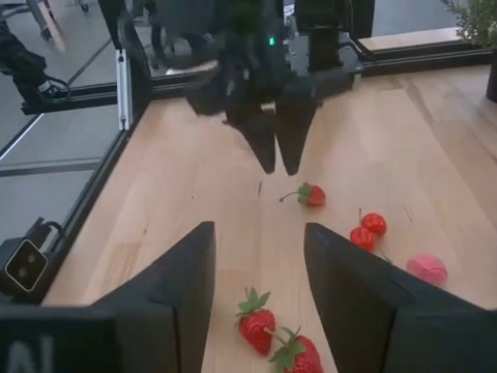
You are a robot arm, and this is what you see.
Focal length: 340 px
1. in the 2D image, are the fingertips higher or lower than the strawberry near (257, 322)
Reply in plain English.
The fingertips are higher in the 2D image.
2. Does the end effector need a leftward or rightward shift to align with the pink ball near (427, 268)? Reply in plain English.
In this image, the pink ball near (427, 268) sits on the gripper's right.
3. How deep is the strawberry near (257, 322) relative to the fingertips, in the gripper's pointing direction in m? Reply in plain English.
Moving straight along its axis, the tool tip reaches the level of the strawberry near (257, 322) after 0.126 m.
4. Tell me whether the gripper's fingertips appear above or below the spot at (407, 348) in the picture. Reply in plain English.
In the picture, the gripper's fingertips are above the spot at (407, 348).
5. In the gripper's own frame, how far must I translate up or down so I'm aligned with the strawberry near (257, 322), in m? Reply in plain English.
The up/down move of the end effector in its own frame that lines it up with the strawberry near (257, 322) is 0.150 m down.
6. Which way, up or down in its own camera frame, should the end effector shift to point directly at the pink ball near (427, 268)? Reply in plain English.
From the wrist cam's viewpoint, getting the tool on the pink ball near (427, 268) means going down.
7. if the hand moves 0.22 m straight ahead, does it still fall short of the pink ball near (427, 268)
No
